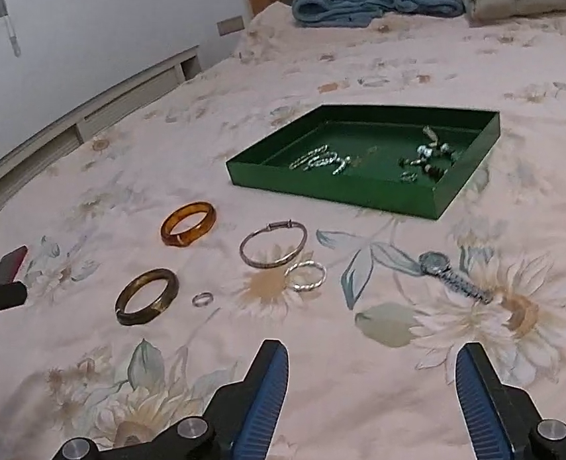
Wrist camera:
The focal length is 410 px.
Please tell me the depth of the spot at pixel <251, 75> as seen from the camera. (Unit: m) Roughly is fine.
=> 1.31 m
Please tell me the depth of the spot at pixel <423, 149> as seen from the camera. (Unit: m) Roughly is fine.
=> 0.46 m
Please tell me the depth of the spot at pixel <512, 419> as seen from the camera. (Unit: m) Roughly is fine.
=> 0.07 m
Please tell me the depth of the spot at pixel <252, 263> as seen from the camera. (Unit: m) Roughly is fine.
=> 0.39 m
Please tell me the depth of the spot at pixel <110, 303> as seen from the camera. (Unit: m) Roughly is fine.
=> 0.42 m
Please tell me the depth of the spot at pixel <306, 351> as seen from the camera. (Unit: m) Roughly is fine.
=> 0.28 m
